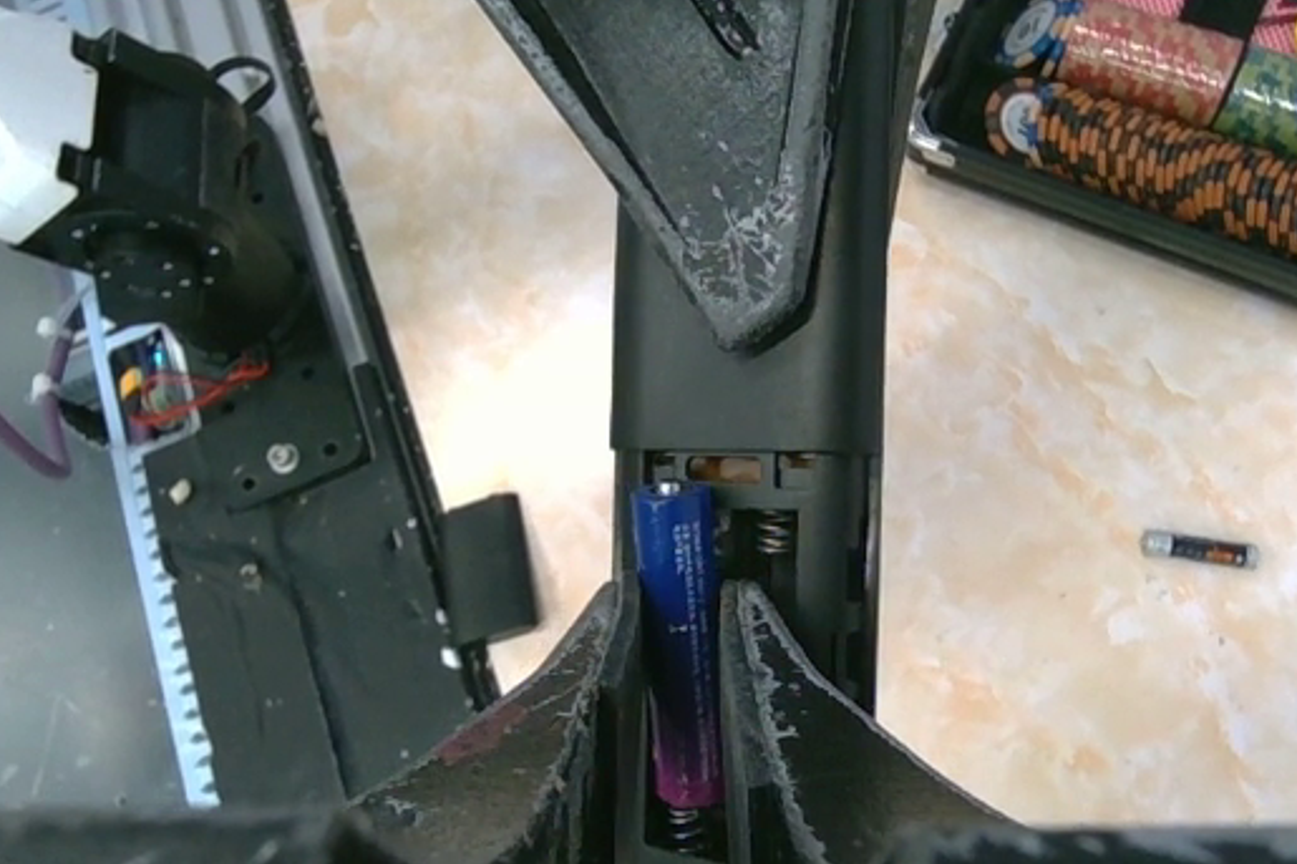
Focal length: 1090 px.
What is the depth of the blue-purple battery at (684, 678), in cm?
13.8
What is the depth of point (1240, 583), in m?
0.43
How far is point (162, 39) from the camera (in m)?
0.57
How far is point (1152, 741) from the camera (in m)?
0.42
